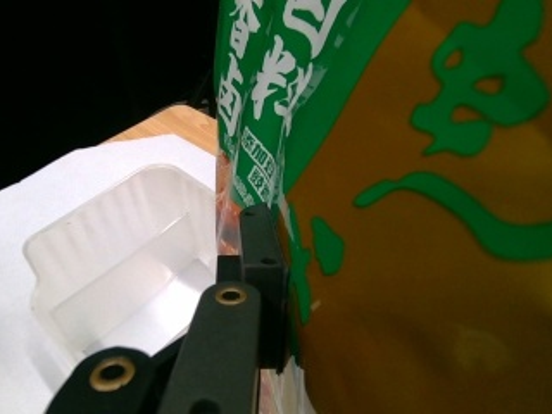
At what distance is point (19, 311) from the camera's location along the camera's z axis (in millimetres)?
296

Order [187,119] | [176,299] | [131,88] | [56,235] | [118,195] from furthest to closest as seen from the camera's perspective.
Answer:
[131,88], [187,119], [176,299], [118,195], [56,235]

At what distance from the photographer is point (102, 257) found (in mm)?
289

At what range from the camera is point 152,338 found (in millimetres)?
287

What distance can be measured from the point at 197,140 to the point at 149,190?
203 millimetres

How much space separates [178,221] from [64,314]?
0.103 m

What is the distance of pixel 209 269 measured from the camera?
0.329m

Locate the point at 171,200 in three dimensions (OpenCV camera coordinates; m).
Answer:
(-0.088, -0.005, 0.307)

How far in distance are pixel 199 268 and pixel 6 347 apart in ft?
0.539

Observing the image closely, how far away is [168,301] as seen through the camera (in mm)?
310

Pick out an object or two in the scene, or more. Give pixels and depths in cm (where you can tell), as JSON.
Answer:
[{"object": "packet", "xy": [411, 214]}, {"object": "tray", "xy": [125, 259], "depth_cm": 26.4}]

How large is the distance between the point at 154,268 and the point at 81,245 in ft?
0.189

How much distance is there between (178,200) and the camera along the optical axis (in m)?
0.305

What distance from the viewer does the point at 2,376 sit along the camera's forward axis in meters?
0.260

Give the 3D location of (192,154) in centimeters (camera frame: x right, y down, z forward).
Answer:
(-10.3, -6.5, 45.3)

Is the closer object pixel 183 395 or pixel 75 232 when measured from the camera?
pixel 183 395

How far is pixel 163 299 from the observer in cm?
31.0

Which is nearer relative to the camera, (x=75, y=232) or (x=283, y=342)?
(x=283, y=342)
